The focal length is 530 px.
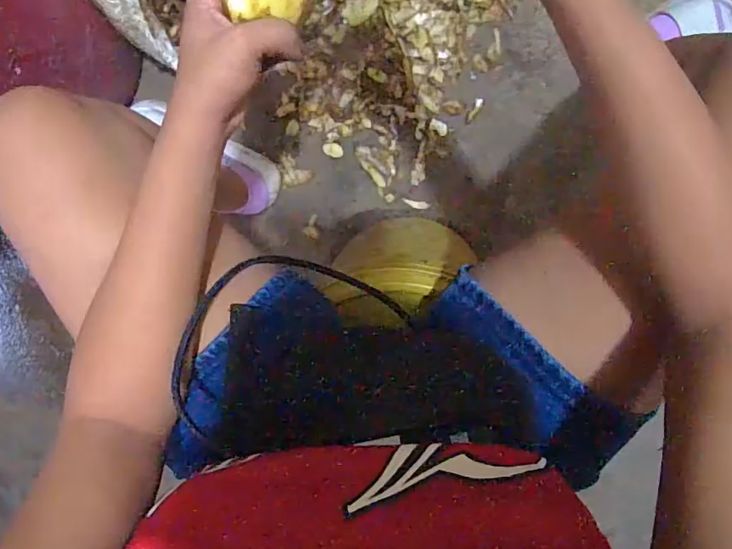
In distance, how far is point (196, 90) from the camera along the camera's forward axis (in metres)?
0.278

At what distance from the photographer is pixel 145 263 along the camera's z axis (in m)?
0.300

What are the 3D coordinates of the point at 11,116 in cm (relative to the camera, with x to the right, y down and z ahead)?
(-25.1, -11.6, 30.4)

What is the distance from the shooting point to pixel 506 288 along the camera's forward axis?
0.812 meters

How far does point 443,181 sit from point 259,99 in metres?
0.293

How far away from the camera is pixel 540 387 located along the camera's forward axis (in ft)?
1.117

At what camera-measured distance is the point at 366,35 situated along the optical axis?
26.32 inches

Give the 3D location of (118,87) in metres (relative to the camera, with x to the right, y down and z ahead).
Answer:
(-0.317, -0.250, 0.607)

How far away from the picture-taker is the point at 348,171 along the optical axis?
75.8cm

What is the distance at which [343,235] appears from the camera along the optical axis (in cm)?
79.6

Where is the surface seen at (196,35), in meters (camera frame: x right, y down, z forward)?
(-0.097, -0.147, 0.285)

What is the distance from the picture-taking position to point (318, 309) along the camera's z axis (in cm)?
41.0

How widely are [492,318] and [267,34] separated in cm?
24.4

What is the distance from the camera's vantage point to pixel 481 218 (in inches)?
30.33
